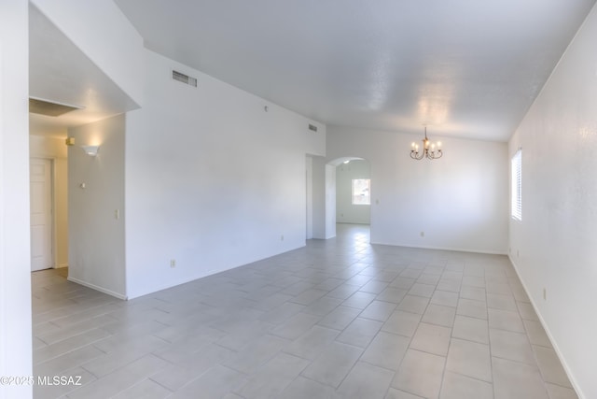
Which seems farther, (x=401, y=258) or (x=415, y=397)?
(x=401, y=258)

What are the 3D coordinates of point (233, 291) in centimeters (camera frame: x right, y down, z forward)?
(-90, 127, 434)

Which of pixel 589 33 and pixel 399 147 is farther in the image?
pixel 399 147

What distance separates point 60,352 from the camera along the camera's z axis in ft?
8.89

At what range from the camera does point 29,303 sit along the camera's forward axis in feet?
5.42

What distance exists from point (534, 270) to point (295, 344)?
3.03 m

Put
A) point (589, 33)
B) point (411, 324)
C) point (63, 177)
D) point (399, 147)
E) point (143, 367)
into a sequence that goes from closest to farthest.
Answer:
point (589, 33) < point (143, 367) < point (411, 324) < point (63, 177) < point (399, 147)

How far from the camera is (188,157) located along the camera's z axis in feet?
15.5

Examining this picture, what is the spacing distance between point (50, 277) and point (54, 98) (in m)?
3.27

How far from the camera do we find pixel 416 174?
25.2ft

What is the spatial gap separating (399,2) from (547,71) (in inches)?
67.3

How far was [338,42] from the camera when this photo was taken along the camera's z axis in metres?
3.01

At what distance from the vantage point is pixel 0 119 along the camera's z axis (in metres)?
1.52

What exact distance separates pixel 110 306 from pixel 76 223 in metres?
1.67

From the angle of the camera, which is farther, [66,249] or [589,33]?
[66,249]

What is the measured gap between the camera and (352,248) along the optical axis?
7.68 meters

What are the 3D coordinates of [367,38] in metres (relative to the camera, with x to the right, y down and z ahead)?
(0.63, -1.45, 2.81)

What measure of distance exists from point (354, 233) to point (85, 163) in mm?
7856

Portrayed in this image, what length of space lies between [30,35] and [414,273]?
552cm

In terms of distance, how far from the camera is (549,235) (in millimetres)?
2961

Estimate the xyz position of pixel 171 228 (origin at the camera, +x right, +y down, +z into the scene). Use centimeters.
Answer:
(-183, 42, 447)

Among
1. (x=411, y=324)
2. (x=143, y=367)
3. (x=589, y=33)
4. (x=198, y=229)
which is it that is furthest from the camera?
(x=198, y=229)

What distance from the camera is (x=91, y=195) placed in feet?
14.4
